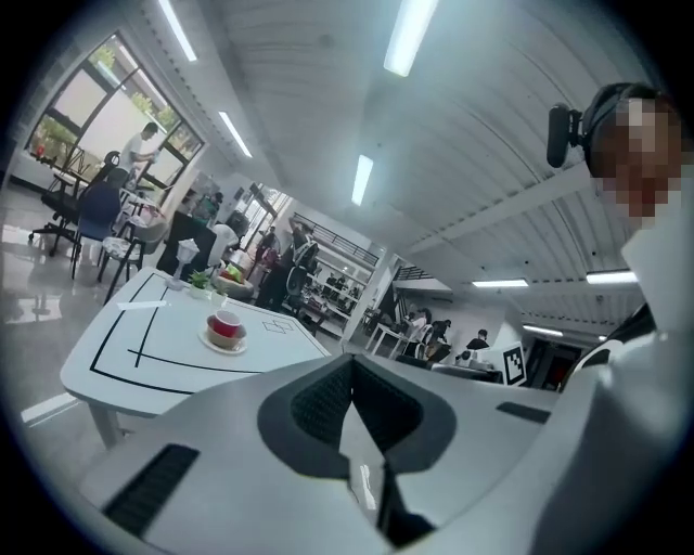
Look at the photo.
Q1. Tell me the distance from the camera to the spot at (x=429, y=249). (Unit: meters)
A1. 3.44

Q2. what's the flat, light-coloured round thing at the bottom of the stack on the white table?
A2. It looks like a plate or saucer.

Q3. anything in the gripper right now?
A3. No, the gripper doesn't appear to be holding anything.

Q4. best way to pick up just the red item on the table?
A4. Grip it gently by the rim and lift straight up so the pieces under it stay put.

